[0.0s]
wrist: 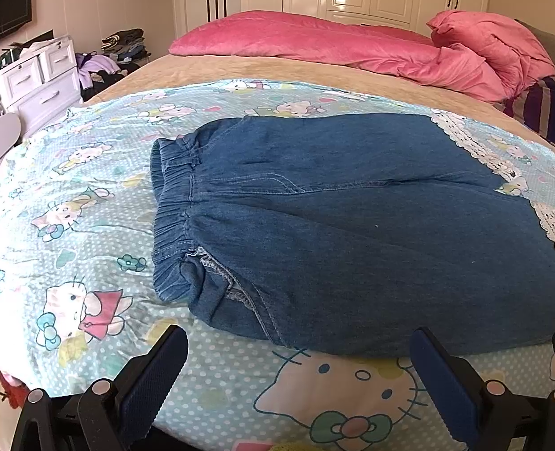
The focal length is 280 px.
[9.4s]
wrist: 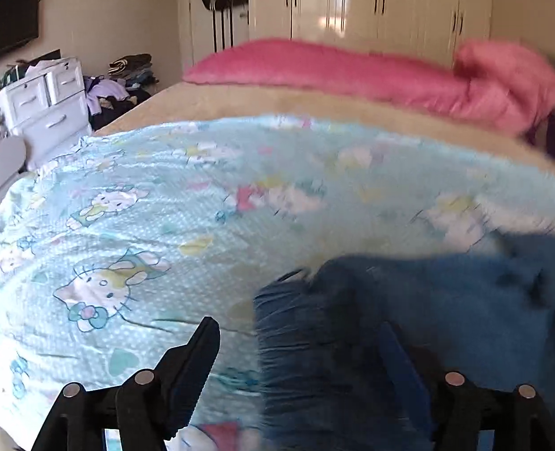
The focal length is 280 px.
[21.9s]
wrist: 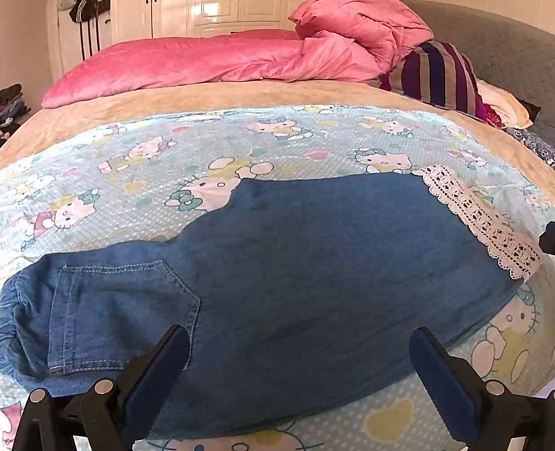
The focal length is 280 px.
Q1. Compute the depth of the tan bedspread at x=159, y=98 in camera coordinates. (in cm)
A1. 67.2 centimeters

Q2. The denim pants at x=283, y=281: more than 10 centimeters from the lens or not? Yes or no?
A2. yes

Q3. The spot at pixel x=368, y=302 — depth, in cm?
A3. 18.9 centimeters

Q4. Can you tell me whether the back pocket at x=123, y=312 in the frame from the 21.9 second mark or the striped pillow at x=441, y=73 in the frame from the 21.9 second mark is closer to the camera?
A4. the back pocket

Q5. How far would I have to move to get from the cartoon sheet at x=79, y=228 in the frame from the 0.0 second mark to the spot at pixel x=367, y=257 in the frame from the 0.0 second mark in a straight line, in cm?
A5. 29.6 centimeters

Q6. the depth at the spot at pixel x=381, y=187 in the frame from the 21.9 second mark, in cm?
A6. 31.3 centimeters

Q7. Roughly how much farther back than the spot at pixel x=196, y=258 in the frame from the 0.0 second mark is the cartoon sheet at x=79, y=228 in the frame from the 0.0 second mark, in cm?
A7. 5.9 centimeters

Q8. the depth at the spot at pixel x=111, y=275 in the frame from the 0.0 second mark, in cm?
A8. 20.6 centimeters

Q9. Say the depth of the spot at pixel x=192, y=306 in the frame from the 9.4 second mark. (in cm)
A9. 20.7 centimeters

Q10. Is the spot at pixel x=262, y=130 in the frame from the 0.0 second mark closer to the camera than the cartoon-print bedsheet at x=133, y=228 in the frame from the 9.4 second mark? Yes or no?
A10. no

